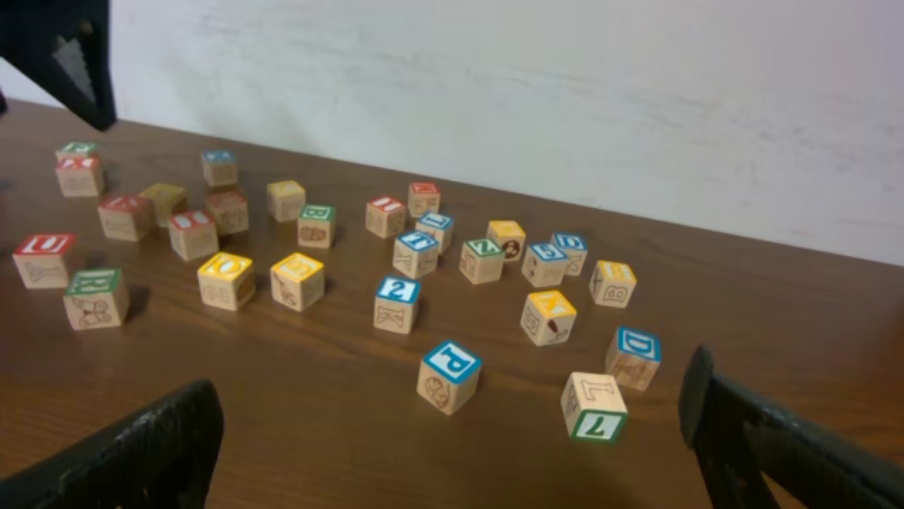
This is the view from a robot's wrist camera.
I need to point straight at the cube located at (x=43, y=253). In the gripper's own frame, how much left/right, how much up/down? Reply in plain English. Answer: Aligning the claw with the cube located at (x=43, y=253) in the gripper's own frame takes 298 mm left and 68 mm down.
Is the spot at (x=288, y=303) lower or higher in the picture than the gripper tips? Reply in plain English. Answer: The spot at (x=288, y=303) is higher in the picture.
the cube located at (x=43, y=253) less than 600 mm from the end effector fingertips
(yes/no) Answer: yes
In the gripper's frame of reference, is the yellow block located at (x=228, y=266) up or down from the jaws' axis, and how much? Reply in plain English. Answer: The TCP, moving up or down in the gripper frame to center on the yellow block located at (x=228, y=266), needs to go 83 mm down.
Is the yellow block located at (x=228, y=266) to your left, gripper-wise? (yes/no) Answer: yes
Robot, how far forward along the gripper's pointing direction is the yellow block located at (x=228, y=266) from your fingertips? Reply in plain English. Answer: Along the gripper's pointing direction, the yellow block located at (x=228, y=266) lies ahead of the fingertips by 240 mm.
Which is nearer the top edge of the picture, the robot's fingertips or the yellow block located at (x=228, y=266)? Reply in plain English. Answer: The yellow block located at (x=228, y=266) is nearer the top of the picture than the robot's fingertips.
